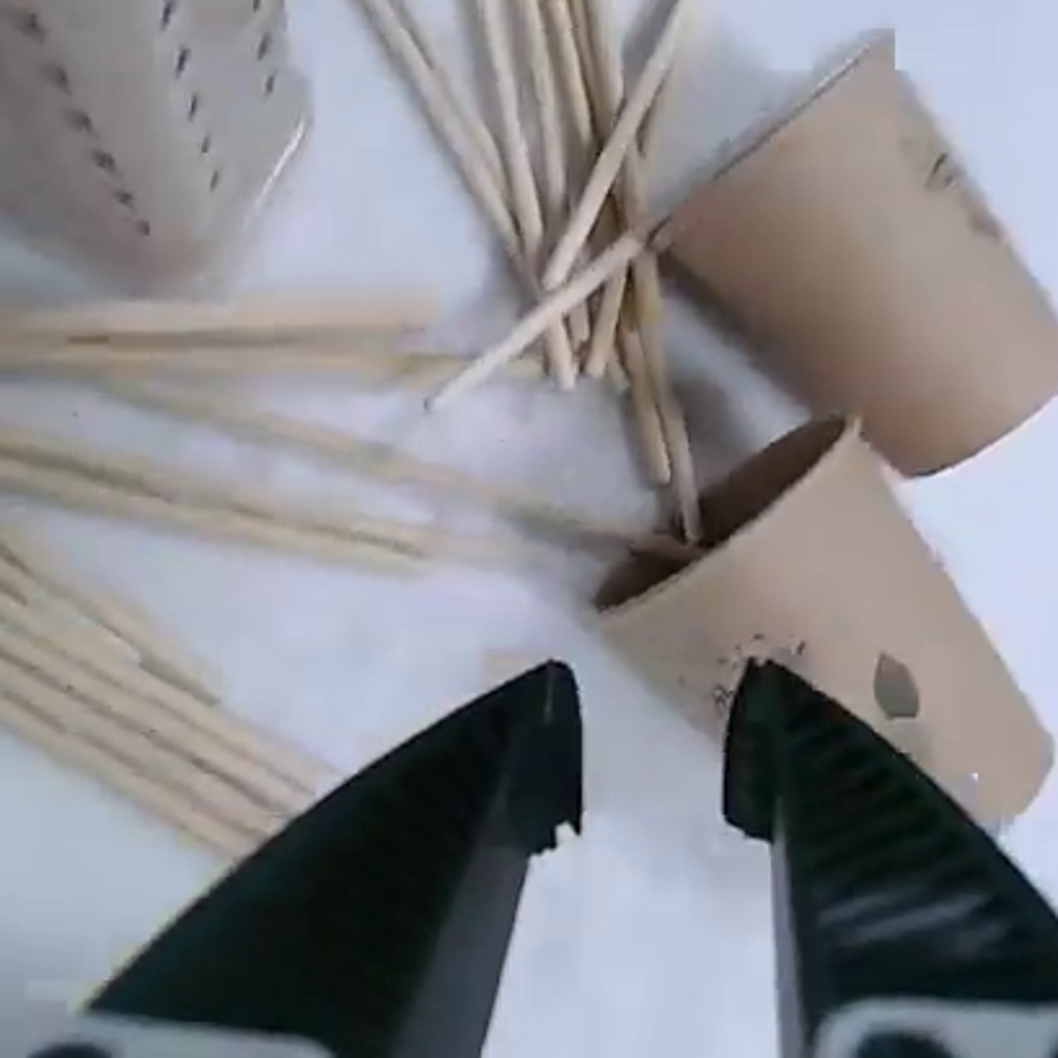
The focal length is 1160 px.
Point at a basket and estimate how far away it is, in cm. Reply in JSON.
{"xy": [73, 71], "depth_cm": 18.2}
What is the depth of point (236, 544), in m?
0.279
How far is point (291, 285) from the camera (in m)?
0.294
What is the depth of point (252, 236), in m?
0.293
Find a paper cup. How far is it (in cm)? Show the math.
Position in the image: (849, 241)
Edge pixels: (769, 133), (1018, 426)
Apparent span = sqrt((1018 - 769)^2 + (426 - 133)^2) = 385 px
Physical span ≈ 8.8 cm
Depth = focal length * physical span / apparent span = 1160 * 8.8 / 385 = 26.5 cm
